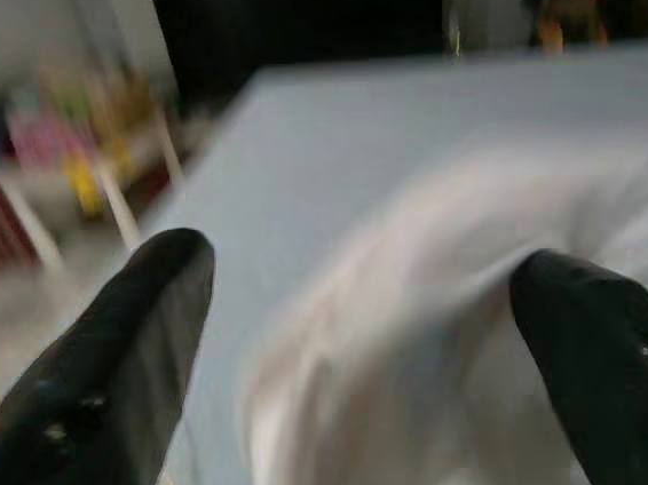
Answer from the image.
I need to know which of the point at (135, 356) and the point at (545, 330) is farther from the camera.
Farther: the point at (545, 330)
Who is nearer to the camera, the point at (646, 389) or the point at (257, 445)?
The nearer one is the point at (646, 389).
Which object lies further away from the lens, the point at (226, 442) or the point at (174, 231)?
The point at (226, 442) lies farther out.
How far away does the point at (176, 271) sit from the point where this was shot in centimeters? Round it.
Around 8 cm.
